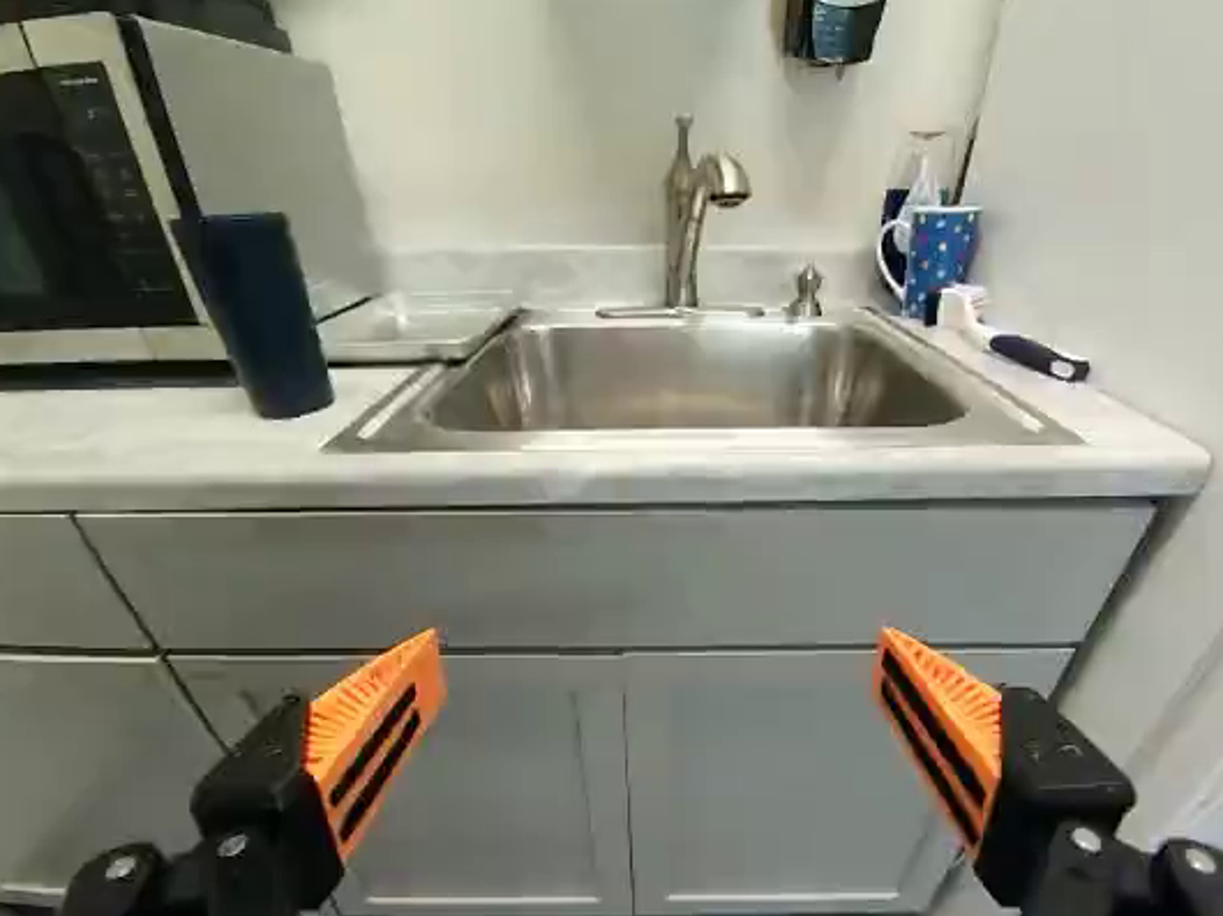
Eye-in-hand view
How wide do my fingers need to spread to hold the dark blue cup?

8.4cm

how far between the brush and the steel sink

45.6cm

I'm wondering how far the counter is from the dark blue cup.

49.8cm

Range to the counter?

44.8cm

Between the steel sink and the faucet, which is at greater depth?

the steel sink

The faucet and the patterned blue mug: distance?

34.7cm

